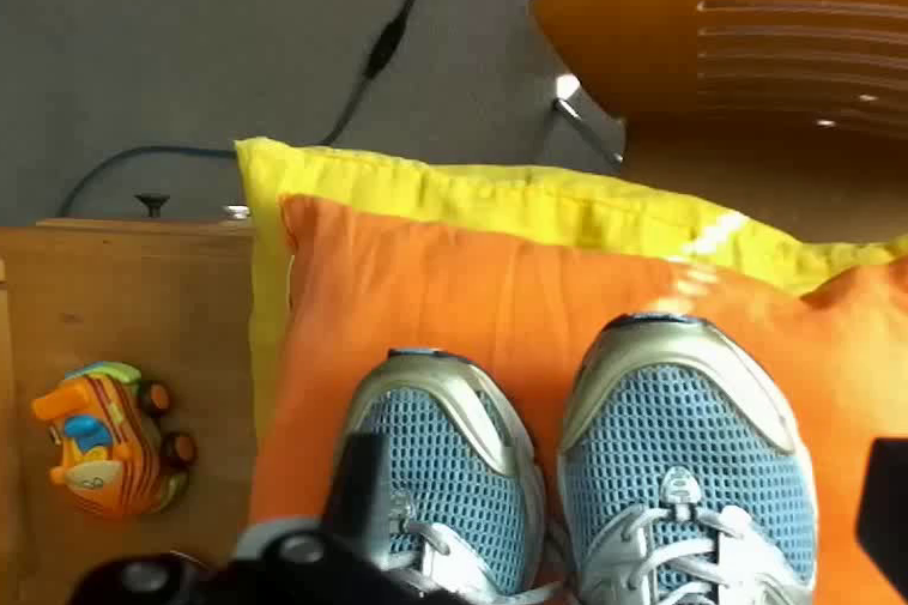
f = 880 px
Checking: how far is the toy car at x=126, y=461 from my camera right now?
approx. 638mm

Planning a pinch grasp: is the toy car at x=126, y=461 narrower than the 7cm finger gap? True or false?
false

